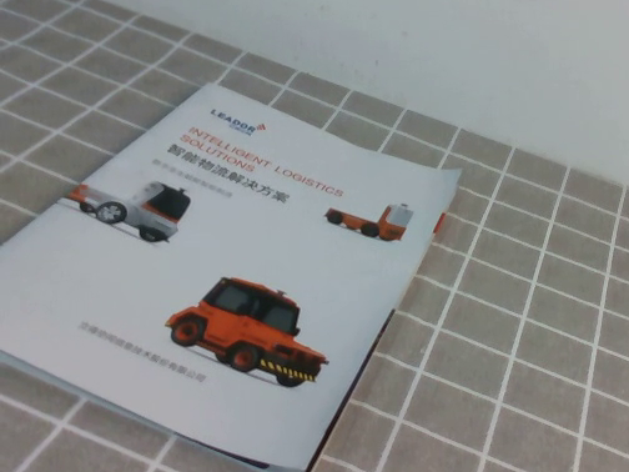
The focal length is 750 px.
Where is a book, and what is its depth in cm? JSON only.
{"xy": [212, 285], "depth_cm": 44.0}
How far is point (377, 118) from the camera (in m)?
0.622
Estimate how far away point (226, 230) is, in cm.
47.7
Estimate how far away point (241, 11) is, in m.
0.638
